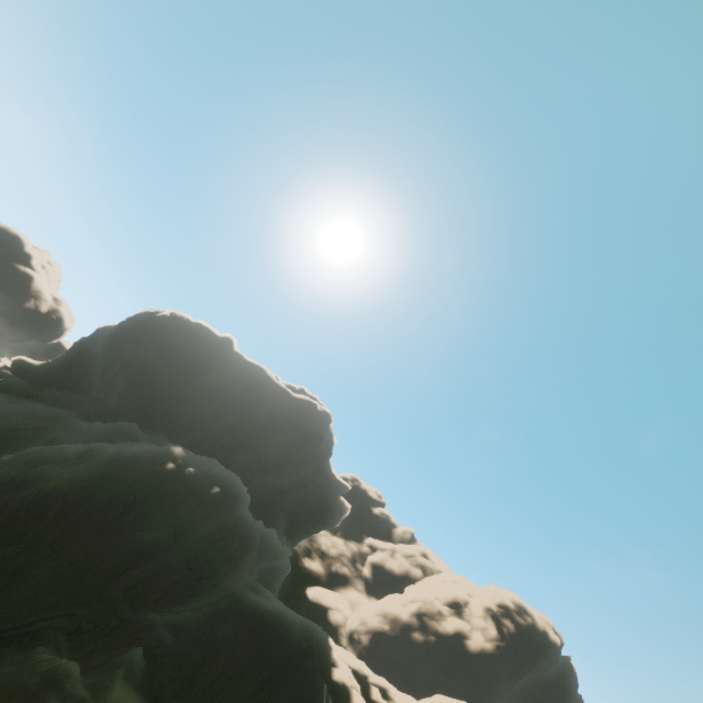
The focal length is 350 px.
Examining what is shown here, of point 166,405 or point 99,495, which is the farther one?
point 166,405

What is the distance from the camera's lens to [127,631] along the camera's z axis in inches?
984

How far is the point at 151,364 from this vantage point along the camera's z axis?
48.7m

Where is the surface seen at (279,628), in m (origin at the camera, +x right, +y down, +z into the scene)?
(-5.94, 22.90, 29.02)

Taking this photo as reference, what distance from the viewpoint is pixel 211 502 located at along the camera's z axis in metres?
29.2

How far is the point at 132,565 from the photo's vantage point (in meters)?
26.2

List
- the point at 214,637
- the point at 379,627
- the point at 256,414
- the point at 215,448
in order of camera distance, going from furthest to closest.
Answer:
the point at 379,627 > the point at 256,414 > the point at 215,448 > the point at 214,637

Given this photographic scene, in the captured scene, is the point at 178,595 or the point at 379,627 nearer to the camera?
the point at 178,595

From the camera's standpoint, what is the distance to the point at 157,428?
43.7 m

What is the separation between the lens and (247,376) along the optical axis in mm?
52562

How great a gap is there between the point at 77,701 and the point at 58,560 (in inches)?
341

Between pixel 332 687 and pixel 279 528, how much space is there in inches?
881

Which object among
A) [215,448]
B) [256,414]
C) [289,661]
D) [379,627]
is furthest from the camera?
[379,627]

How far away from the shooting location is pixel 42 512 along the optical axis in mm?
23297

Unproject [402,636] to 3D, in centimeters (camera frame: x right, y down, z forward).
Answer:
(1059, 5910, 7288)

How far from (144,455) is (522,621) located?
88.4 meters

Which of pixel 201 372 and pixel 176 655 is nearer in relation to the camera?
pixel 176 655

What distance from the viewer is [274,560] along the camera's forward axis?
38875mm

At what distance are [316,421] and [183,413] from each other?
20.2 meters

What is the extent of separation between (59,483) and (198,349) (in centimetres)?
3009

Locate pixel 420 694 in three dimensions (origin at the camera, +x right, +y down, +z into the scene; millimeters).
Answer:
(13098, 65491, 67062)

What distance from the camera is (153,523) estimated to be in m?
26.9

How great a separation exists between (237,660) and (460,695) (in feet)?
212
